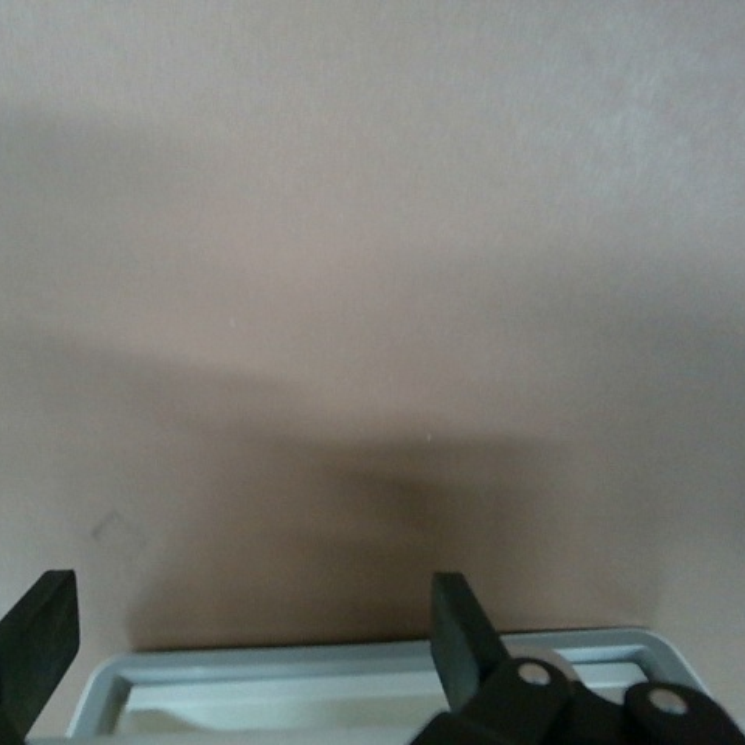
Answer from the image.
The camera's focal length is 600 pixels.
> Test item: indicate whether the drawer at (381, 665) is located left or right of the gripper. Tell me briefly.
My answer: right.
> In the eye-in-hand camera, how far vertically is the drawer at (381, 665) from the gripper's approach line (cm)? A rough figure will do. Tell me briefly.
9 cm down.
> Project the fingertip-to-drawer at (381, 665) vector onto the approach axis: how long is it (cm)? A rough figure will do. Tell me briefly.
Something like 12 cm.
